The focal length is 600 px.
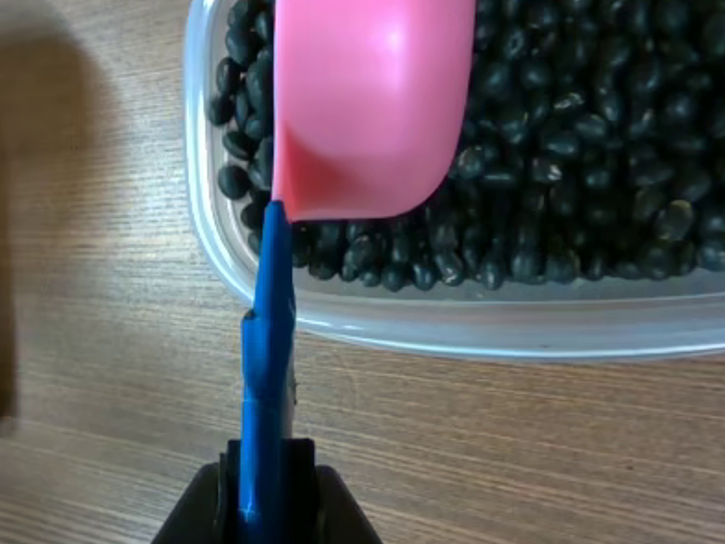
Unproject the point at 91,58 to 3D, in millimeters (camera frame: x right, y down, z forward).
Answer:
(-124, -99, 261)

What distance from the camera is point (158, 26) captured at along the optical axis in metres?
0.249

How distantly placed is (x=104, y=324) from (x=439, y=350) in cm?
18.0

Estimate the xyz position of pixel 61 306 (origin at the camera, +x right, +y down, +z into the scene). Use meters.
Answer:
(-0.145, 0.017, 0.272)

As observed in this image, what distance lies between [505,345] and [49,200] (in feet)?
0.760

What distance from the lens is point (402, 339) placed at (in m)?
0.148

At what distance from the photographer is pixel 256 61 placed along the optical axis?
0.156 m

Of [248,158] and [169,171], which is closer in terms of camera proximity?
[248,158]

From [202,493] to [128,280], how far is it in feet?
0.657

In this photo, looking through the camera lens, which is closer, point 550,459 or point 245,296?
point 245,296

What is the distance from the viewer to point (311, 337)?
0.758ft

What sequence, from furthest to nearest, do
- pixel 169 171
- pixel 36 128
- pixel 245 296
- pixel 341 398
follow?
1. pixel 36 128
2. pixel 169 171
3. pixel 341 398
4. pixel 245 296

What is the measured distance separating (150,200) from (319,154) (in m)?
0.155

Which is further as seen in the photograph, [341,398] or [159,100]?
[159,100]

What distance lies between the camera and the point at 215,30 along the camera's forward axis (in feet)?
0.521

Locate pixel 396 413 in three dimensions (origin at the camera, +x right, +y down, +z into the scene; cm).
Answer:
(1.2, 5.1, 22.1)

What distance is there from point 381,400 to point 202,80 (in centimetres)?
12.8

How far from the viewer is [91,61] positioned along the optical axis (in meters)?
0.261

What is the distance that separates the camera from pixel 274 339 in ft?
0.278

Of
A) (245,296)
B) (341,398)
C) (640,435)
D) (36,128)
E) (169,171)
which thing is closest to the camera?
(245,296)

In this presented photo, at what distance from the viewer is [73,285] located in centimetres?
26.9

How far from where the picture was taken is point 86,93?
0.862ft

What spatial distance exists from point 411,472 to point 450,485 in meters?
0.014
